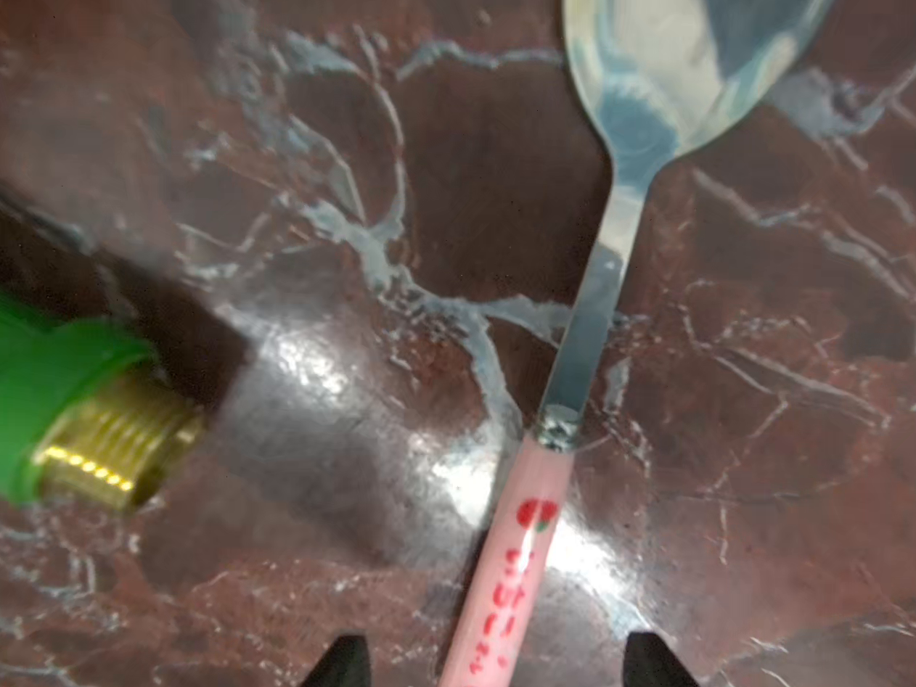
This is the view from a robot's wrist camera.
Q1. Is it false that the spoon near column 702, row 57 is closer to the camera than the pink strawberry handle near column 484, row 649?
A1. No.

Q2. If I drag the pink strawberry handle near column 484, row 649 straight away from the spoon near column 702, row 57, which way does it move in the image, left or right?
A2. Left.

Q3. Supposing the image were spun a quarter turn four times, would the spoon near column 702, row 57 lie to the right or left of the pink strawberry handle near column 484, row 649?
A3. Right.

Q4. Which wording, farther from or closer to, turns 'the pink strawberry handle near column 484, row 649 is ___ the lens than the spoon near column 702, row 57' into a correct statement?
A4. Farther from.

